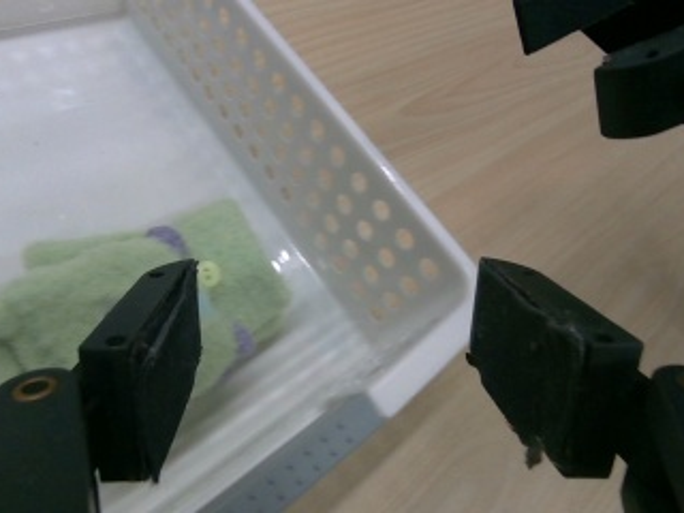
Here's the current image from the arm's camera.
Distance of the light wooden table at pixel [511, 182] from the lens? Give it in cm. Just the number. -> 33.2
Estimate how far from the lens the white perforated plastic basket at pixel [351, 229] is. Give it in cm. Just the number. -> 21.0
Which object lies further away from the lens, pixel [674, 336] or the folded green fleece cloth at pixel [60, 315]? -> pixel [674, 336]
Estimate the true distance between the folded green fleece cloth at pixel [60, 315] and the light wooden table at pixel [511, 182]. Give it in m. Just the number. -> 0.290
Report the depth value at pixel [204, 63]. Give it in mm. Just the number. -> 241
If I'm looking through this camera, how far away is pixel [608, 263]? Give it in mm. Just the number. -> 324
